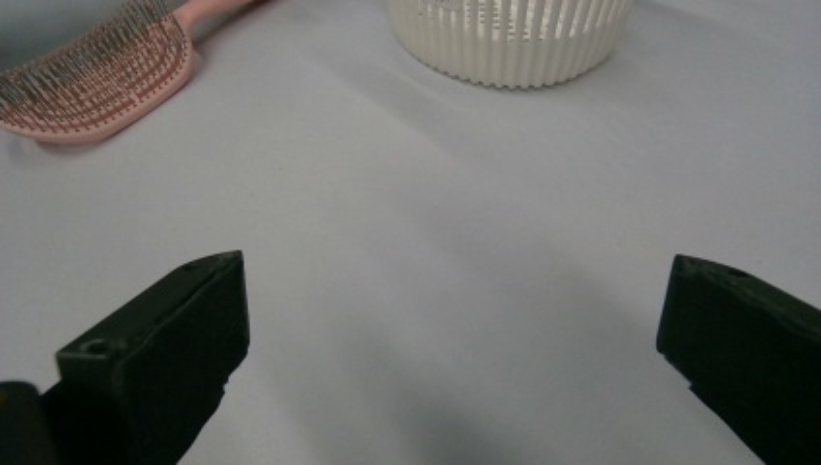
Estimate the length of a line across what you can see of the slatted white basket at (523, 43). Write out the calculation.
Real span ≈ 12.2 cm
Edges: (403, 43), (614, 43)
Span in pixels = 614 − 403 = 211 px
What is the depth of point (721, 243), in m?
0.174
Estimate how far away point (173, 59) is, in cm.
27.4
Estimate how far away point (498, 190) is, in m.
0.201
